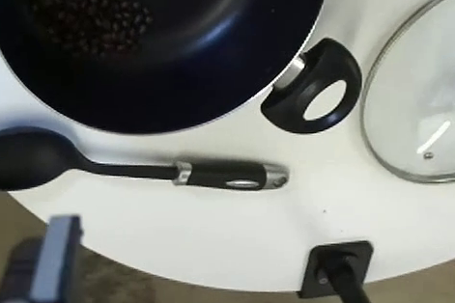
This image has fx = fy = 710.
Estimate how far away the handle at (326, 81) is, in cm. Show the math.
Real size ≈ 8.6 cm
Opposite edges: (287, 130), (350, 53)
Size in pixels = √((350 - 287)² + (130 - 53)²) = 99 px
Distance = focal length · real size / size in pixels = 710 · 8.6 / 99 = 61.7 cm
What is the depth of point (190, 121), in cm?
60.1
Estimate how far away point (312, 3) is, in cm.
56.9
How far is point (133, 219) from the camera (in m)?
0.795
